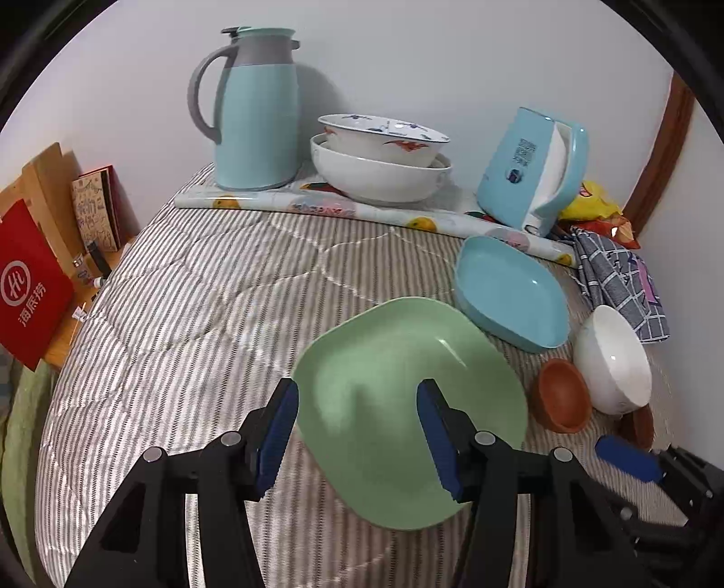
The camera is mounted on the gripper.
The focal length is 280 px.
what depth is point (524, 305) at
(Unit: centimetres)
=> 27.5 cm
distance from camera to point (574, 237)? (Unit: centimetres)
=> 33.0 cm
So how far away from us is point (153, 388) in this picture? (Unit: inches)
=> 6.6 in
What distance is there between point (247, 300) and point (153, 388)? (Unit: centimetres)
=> 11.4 cm
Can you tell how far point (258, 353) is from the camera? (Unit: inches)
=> 8.1 in
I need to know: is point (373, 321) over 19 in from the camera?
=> Nope
